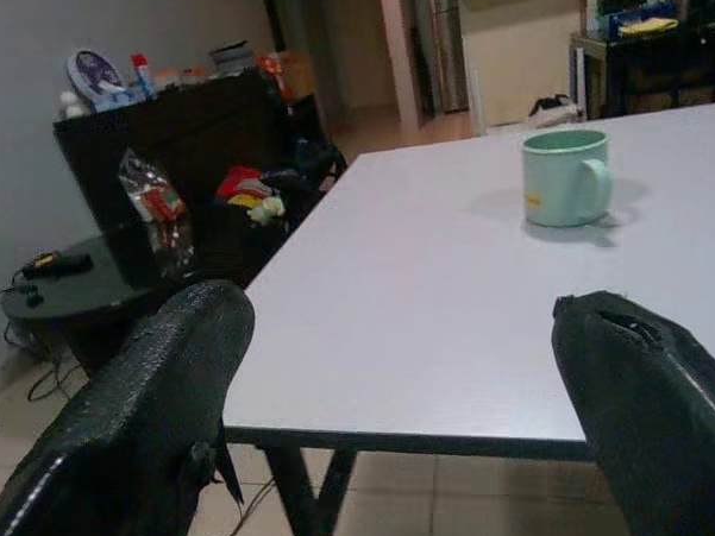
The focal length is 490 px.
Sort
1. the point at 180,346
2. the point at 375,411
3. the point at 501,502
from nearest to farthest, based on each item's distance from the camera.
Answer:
the point at 180,346
the point at 375,411
the point at 501,502

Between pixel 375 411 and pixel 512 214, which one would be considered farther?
pixel 512 214

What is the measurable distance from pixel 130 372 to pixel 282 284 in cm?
41.9

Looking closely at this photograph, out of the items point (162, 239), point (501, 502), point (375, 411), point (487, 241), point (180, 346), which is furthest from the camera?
point (162, 239)

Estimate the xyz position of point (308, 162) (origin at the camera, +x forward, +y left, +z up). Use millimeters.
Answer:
(1456, 145, 316)

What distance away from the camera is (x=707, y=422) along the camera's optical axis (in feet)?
0.201

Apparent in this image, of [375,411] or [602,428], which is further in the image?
[375,411]

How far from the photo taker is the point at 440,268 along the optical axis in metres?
0.445

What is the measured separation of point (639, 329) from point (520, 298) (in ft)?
1.025

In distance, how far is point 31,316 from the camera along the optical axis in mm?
1159

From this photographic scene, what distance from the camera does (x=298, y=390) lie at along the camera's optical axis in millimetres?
334

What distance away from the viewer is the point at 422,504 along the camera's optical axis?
935 mm

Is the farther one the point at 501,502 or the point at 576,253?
the point at 501,502

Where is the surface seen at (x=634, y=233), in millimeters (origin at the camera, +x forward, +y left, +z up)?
(427, -246, 30)

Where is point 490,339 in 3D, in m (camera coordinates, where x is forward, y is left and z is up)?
(0.342, -0.094, -0.051)

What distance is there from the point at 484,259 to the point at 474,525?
0.646 m

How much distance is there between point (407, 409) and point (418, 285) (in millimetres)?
147

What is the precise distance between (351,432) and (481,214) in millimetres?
320

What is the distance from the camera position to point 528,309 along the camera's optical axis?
0.362m

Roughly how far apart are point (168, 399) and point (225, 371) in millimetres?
22

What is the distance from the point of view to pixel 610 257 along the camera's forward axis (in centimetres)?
40.2

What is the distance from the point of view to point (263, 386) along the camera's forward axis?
1.129ft

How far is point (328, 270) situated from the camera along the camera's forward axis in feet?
1.604
